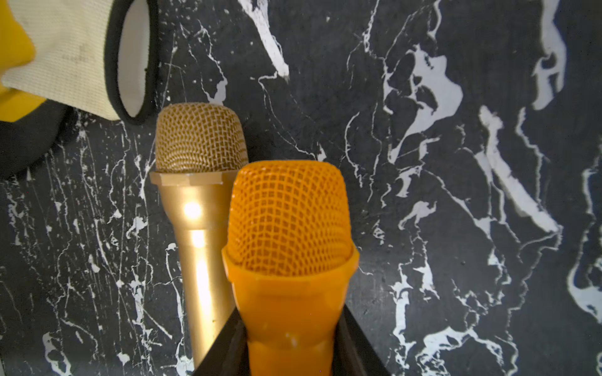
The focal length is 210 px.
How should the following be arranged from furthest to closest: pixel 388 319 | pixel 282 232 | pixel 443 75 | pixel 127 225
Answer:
pixel 127 225 > pixel 388 319 > pixel 443 75 > pixel 282 232

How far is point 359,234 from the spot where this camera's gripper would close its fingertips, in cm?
5.9

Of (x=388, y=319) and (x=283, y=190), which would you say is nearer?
(x=283, y=190)

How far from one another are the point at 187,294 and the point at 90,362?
0.158m

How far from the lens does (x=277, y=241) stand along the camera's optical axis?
0.067m

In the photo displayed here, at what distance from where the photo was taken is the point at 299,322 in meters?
0.068

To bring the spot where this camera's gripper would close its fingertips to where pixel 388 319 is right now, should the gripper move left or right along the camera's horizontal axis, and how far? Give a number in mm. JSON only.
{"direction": "right", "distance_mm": 61}

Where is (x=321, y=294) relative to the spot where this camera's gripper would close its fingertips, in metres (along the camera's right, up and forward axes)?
(0.009, 0.020, -0.028)

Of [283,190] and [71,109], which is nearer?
[283,190]

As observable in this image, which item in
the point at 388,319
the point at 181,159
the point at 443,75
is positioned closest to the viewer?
the point at 181,159

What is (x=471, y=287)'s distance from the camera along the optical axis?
12.4 cm

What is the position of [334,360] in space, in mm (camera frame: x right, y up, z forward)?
(16, -61, 81)

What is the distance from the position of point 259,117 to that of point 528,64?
0.468ft

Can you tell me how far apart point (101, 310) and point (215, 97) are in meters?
0.184

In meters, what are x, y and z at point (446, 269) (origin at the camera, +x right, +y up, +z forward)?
(0.092, -0.043, 0.125)

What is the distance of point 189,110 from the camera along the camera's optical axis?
0.305ft

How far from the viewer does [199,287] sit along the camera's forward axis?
11.0 centimetres

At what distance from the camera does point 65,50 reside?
4.72 inches

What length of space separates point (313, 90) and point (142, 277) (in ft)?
0.574

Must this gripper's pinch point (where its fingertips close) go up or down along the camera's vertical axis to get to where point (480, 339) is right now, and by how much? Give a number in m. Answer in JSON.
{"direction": "down", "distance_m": 0.033}

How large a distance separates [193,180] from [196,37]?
95 mm

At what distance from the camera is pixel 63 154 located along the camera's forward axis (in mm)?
157

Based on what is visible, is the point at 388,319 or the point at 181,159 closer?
the point at 181,159

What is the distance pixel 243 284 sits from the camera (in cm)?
6.8

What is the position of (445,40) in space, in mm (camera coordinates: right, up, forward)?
(81, 74, 110)

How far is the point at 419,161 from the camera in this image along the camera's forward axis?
0.120 meters
